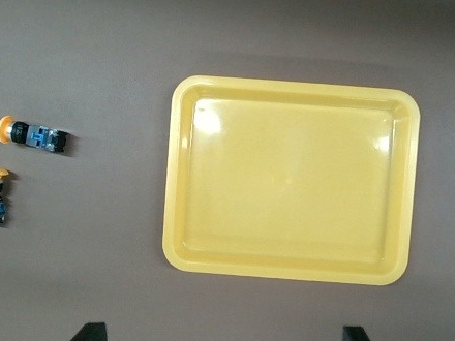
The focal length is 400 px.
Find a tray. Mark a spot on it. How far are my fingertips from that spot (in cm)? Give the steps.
Where the fingertips would meet: pixel (228, 334), depth: about 16.4 cm
Tray: pixel (292, 174), depth: about 56.3 cm
Ahead = object depth - fingertip depth = 56.3 - 16.4 = 39.9 cm
Right of the fingertips: about 6.3 cm
Down from the fingertips: about -8.0 cm
Distance = sqrt(ahead^2 + right^2 + down^2) = sqrt(39.9^2 + 6.3^2 + (-8.0)^2) = 41.2 cm
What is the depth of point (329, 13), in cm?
55.7
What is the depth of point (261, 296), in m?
0.567
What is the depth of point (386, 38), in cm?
55.7
